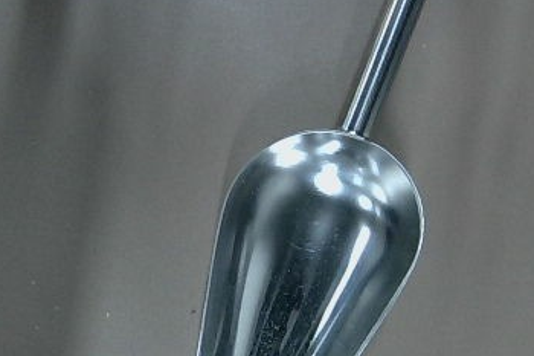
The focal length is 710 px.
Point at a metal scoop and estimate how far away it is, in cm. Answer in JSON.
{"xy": [319, 234], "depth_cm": 35.5}
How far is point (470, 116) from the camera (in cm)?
38.5
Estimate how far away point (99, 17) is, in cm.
38.3
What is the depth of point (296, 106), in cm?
38.4
